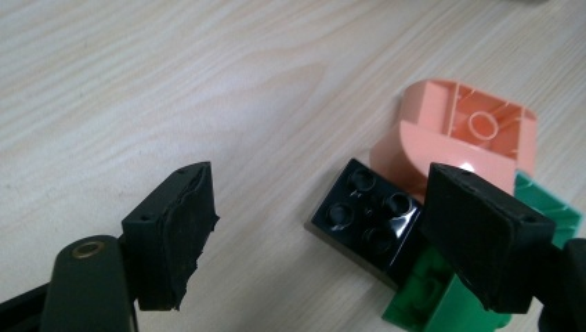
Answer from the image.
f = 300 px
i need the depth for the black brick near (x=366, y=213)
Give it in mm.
114 mm
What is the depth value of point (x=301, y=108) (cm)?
14.6 cm
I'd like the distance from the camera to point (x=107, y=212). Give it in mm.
123 mm
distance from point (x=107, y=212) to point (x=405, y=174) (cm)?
12.1 cm
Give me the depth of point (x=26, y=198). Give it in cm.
12.1 cm
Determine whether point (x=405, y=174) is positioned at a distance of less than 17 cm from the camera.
yes
